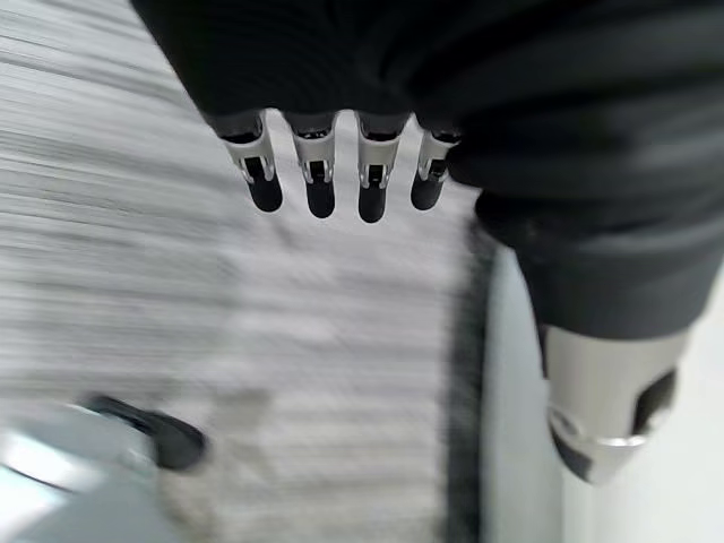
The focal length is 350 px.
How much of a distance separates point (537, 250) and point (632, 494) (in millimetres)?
430

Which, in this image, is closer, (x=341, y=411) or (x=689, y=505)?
(x=689, y=505)

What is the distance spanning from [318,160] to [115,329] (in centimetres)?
50.0

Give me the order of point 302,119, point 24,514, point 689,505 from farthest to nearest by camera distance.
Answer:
point 689,505 → point 24,514 → point 302,119

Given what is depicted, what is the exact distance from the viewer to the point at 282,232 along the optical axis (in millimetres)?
599

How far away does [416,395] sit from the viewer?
68.1 cm

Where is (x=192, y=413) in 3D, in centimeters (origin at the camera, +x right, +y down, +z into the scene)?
(-26.8, 18.3, 53.8)

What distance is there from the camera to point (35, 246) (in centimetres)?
47.5

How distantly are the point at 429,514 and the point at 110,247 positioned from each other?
0.707m

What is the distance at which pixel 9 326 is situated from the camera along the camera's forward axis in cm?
46.2

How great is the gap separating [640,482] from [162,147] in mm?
737

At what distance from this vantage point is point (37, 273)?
47.5cm

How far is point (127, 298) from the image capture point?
514 mm

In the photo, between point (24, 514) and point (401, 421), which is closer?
point (24, 514)

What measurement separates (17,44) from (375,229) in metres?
0.575

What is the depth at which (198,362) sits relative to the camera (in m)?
0.544

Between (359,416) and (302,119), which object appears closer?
(302,119)

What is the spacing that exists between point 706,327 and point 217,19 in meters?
0.493

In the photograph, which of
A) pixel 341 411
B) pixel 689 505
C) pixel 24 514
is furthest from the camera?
pixel 341 411

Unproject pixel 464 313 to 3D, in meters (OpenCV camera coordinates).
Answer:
(0.195, 0.045, 0.732)

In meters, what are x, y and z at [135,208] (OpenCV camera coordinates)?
(-0.344, -0.123, 0.521)

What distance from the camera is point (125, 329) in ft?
1.676

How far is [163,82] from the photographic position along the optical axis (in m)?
0.543
